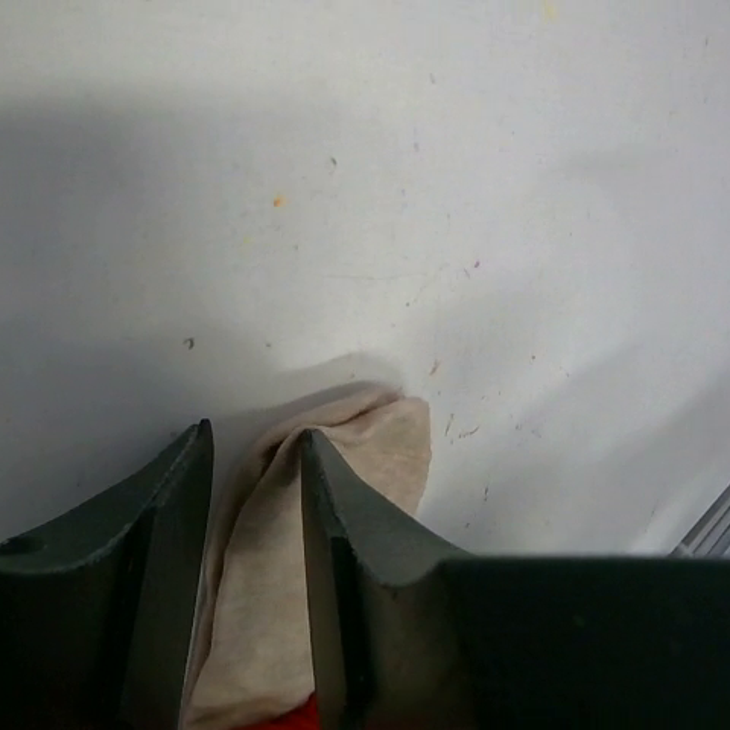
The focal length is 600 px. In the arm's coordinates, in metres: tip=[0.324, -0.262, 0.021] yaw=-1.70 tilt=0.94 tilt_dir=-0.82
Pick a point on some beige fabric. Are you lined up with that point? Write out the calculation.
Beige fabric: pixel (254, 672)
Spot straight below the gripper: (225, 428)
Error right in the image ≈ 0.008 m
Error up in the image ≈ -0.078 m
Image right, in the arm's axes = (cos(yaw), sin(yaw)) = (cos(-1.70), sin(-1.70)) = (-0.129, -0.992)
Image up, in the arm's axes = (-sin(yaw), cos(yaw)) = (0.992, -0.129)
Move = error right × image right + error up × image up = 0.008 × (-0.129, -0.992) + (-0.078) × (0.992, -0.129) = (-0.078, 0.002) m
New position = tip + move = (0.324, -0.262) + (-0.078, 0.002) = (0.246, -0.260) m
Length of the move = √((-0.078)² + 0.002²) = 0.078 m
Lined up (within 0.02 m)? 0.078 ≥ 0.02, so no
